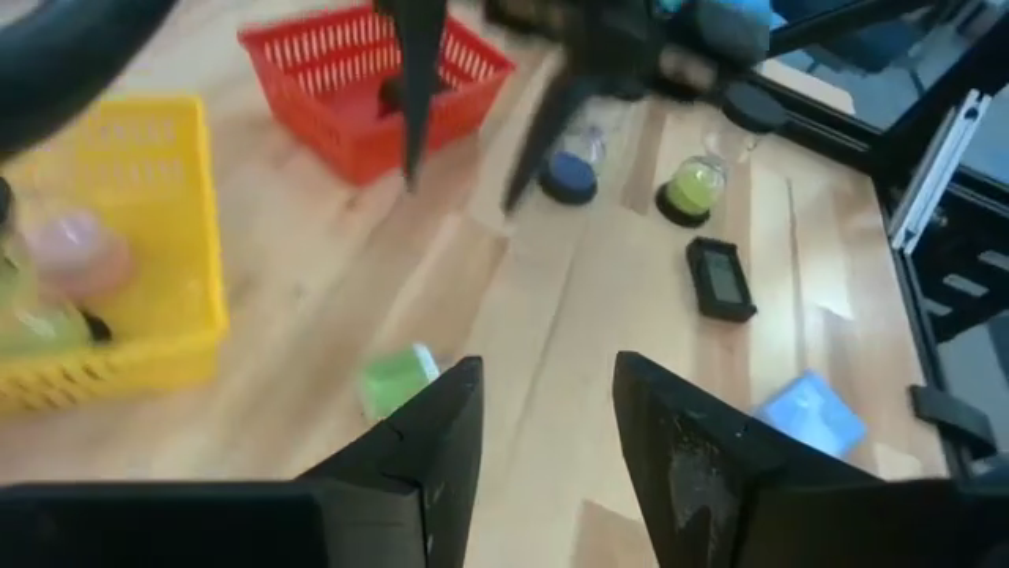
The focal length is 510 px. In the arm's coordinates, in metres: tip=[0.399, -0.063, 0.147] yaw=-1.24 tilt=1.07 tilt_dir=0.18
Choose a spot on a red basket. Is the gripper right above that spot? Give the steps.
Red basket: at (323, 54)
Going straight down, the gripper lands at: (440, 553)
Offset right in the image: about -0.118 m
Offset up in the image: about 0.303 m
Image right, in the arm's axes = (cos(yaw), sin(yaw)) = (cos(-1.24), sin(-1.24)) = (0.325, -0.946)
Image up, in the arm's axes = (-sin(yaw), cos(yaw)) = (0.946, 0.325)
Move = offset right * image right + offset up * image up = -0.118 * (0.325, -0.946) + 0.303 * (0.946, 0.325) = (0.248, 0.210) m
Goal = tip + move = (0.399, -0.063) + (0.248, 0.210) = (0.647, 0.147) m
Distance to move = sqrt(0.248^2 + 0.210^2) = 0.325 m
Lined up (within 0.02 m)? 0.325 >= 0.02, so no
